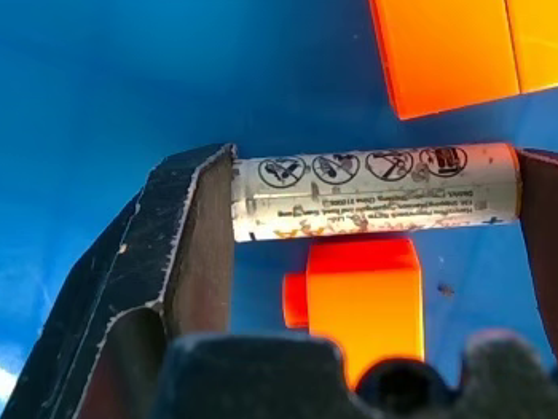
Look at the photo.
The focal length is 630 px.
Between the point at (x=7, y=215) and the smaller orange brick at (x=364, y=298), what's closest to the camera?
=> The smaller orange brick at (x=364, y=298)
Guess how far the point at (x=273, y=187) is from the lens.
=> 109mm
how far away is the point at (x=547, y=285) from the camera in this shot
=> 100mm
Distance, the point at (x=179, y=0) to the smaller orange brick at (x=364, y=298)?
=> 58mm
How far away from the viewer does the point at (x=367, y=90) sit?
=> 105mm
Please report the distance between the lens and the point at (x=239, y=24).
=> 106mm
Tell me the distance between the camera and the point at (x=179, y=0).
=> 106mm
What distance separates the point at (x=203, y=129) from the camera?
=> 110mm
